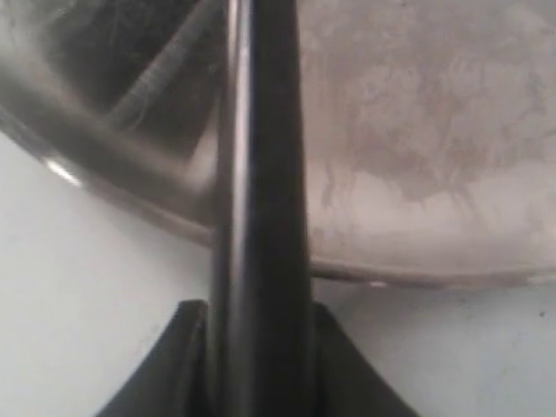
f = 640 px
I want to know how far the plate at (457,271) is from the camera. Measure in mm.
Close to 138 mm.
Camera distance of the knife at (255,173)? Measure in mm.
The camera is 101 mm from the knife at (255,173).
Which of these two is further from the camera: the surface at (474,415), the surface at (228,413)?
The surface at (474,415) is further away.
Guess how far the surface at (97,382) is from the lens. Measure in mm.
Depth: 139 mm.
